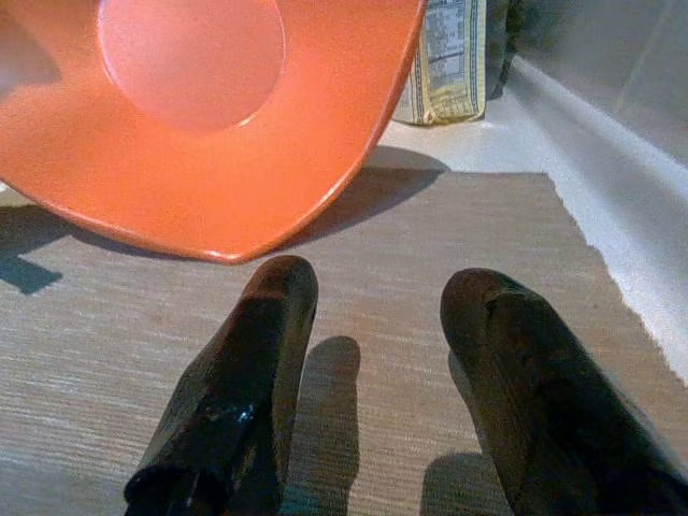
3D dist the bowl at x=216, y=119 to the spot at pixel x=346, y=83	70 millimetres.
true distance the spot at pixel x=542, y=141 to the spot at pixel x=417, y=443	258 millimetres.
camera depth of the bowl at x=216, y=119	220 millimetres.
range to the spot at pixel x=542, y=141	295 millimetres.
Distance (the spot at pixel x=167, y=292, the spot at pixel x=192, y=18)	139 millimetres.
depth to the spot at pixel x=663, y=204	162 millimetres.
